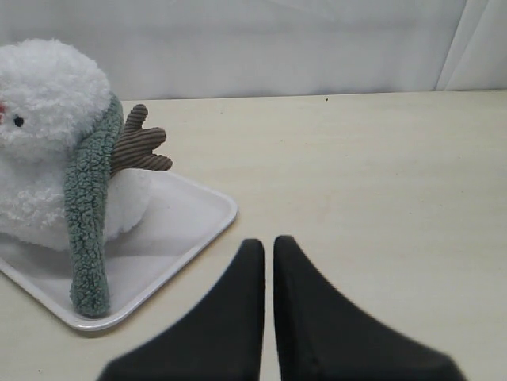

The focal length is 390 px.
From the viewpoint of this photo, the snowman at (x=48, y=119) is 29.5 centimetres away.
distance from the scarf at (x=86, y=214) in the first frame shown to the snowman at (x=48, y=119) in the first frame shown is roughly 7.6 centimetres
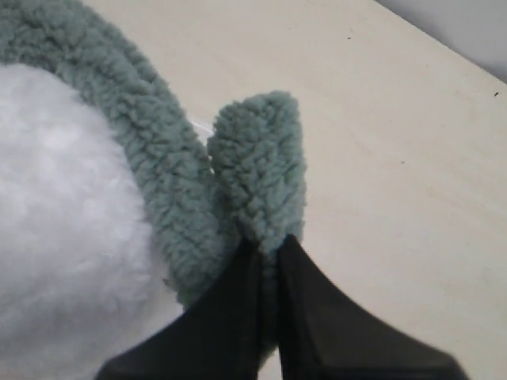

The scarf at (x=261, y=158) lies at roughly 11.1 centimetres from the camera.
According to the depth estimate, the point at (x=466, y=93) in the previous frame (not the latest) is 70.7 centimetres from the camera.
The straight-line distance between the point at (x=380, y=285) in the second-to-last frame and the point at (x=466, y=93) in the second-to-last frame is 51.4 centimetres.
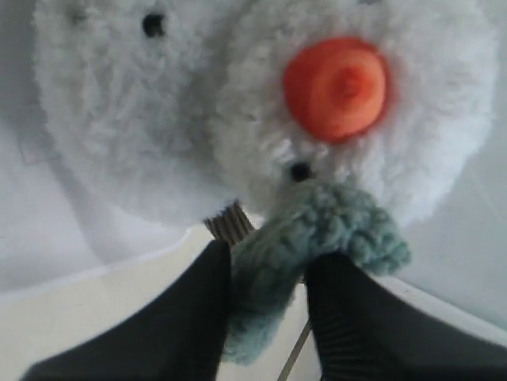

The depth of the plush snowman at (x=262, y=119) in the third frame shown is 11.0 centimetres.
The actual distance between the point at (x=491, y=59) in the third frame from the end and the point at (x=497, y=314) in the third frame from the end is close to 52.1 centimetres.
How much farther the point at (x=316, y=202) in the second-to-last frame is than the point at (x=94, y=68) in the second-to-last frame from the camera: 19.9 centimetres.
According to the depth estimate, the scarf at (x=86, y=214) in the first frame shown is 30.2 centimetres from the camera.
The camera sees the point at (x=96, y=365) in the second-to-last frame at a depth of 13.2 centimetres.
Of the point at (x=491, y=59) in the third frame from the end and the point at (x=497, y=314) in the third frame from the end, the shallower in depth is the point at (x=497, y=314) in the third frame from the end.
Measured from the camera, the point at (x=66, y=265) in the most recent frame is 23.7 centimetres away.
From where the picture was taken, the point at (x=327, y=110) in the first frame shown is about 65.3 centimetres away.
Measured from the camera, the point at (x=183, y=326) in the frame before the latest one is 7.0 centimetres away.
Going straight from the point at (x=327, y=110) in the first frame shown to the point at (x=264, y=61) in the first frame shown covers 13.9 centimetres.
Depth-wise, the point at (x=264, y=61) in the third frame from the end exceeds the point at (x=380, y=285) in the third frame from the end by 33.2 centimetres.
